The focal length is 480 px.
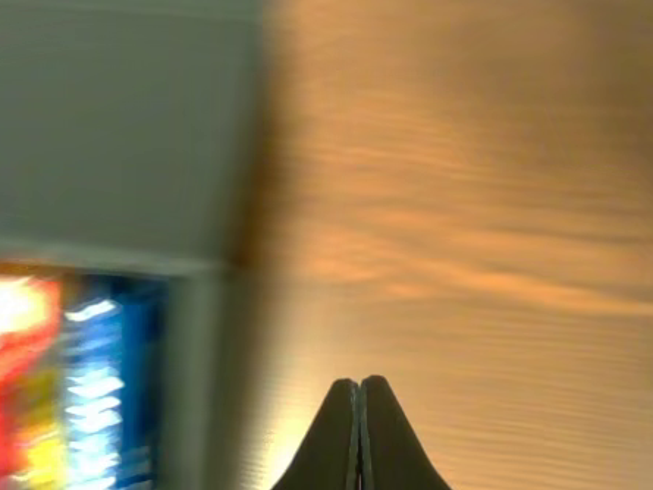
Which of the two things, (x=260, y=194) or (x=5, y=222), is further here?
(x=260, y=194)

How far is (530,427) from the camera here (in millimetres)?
292

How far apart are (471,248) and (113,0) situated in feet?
0.930

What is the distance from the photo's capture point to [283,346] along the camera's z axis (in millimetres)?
300

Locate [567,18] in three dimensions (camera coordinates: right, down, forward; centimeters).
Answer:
(16.0, -15.1, 30.4)

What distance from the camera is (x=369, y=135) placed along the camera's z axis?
305 mm

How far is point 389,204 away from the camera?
0.991 feet

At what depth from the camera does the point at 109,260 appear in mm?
236

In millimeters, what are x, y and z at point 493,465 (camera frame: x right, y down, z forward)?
(105, 138, 292)

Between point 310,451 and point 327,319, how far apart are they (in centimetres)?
23.6

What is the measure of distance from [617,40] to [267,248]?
26.9cm

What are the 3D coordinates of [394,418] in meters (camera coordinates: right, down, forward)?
(0.010, 0.027, 0.073)

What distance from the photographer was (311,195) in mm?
304

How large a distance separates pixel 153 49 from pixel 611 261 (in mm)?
326

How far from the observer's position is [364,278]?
0.985 ft

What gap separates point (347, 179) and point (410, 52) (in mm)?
94

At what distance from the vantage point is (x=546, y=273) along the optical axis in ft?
0.973

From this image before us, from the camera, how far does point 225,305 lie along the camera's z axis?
30.3 centimetres

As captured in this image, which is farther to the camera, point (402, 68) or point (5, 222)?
point (402, 68)

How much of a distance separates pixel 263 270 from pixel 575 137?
0.220 m
